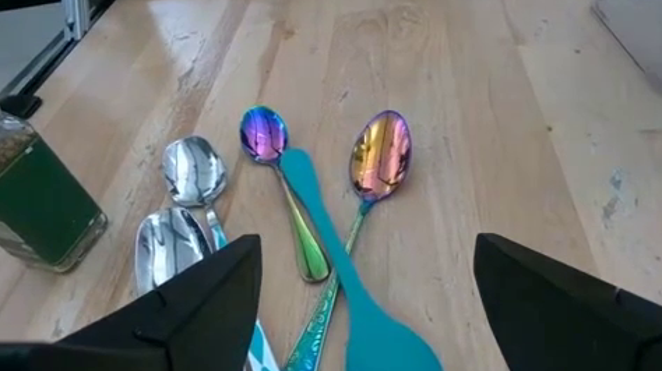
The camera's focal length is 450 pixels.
The depth of the surface at (591, 101) is 27.6 cm.
As for the surface at (379, 235) and the surface at (46, 135), the farther away is the surface at (46, 135).
From the lens, the surface at (539, 50) is about 32.0 cm away.
